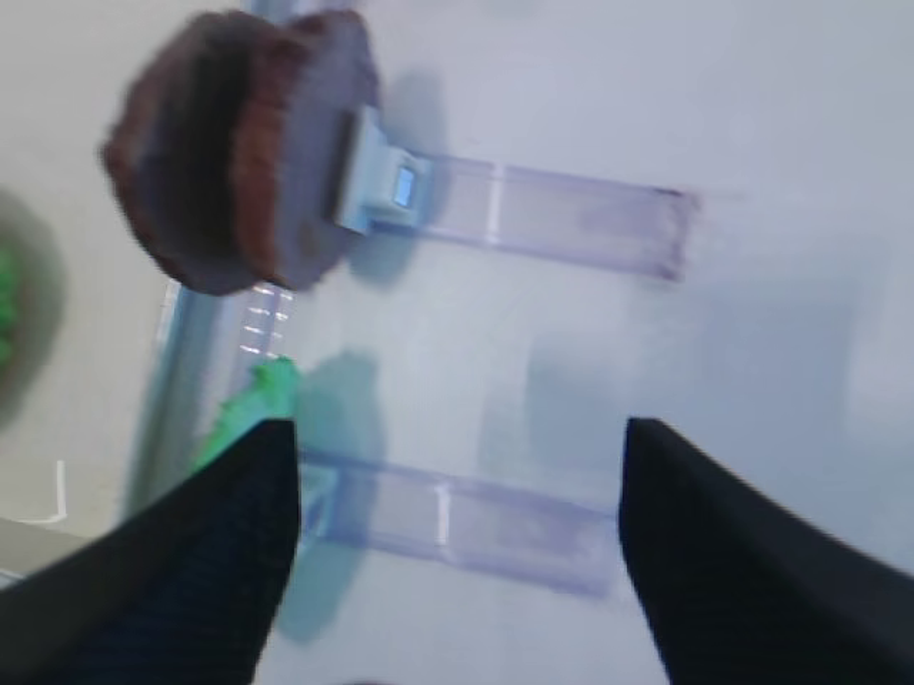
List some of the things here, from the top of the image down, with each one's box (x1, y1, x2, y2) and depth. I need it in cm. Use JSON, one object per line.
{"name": "brown round object", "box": [233, 11, 378, 290], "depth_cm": 18.9}
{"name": "brown round object", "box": [101, 11, 276, 295], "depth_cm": 19.5}
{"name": "clear plastic strip", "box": [374, 157, 698, 280], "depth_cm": 26.6}
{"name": "green plastic object", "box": [0, 248, 20, 367], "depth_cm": 29.2}
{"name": "green plastic object", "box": [193, 357, 300, 471], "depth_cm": 21.8}
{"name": "clear plastic strip", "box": [303, 452, 618, 597], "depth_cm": 27.3}

